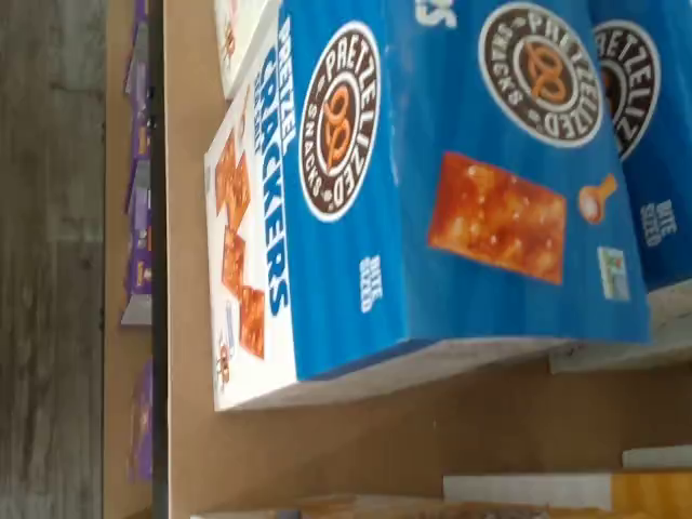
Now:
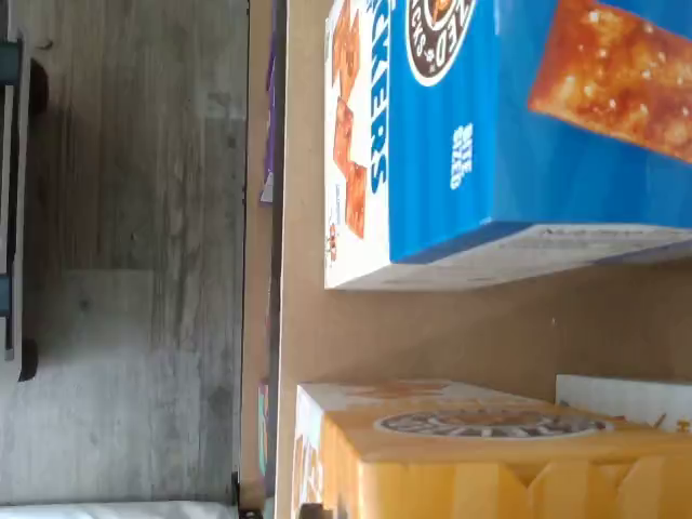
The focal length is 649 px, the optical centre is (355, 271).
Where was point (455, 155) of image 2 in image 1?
[364, 282]
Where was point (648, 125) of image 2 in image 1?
[523, 256]
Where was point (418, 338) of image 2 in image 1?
[312, 454]
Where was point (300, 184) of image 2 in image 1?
[185, 308]
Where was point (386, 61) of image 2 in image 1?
[280, 197]
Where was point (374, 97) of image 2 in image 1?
[269, 228]
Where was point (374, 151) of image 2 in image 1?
[272, 277]
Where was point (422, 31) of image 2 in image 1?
[317, 175]
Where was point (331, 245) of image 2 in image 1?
[222, 367]
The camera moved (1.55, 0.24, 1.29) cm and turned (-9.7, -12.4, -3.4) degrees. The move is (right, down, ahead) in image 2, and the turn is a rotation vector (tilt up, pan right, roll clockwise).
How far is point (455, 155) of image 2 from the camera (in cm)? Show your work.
Same point in image 1: (364, 282)
Lens distortion: small
Corrected for the turn = (364, 282) rotated by (9.7, 12.4, 3.4) degrees = (511, 175)
Disparity in x = 511 - 455 = 56 px
Pixels from centre = 511 - 355 = 156 px
Depth = (focal length * move right - pixels from centre * move ahead) / disparity = (649 * 1.55 - 156 * 1.29) / 56 = (1005.95 - 201.24) / 56 = 804.71 / 56 = 14.4 cm
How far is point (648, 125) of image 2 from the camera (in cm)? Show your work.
Same point in image 1: (523, 256)
Lens distortion: small
Corrected for the turn = (523, 256) rotated by (9.7, 12.4, 3.4) degrees = (694, 154)
Disparity in x = 694 - 648 = 46 px
Pixels from centre = 694 - 355 = 339 px
Depth = (focal length * move right - pixels from centre * move ahead) / disparity = (649 * 1.55 - 339 * 1.29) / 46 = (1005.95 - 437.31) / 46 = 568.64 / 46 = 12.4 cm
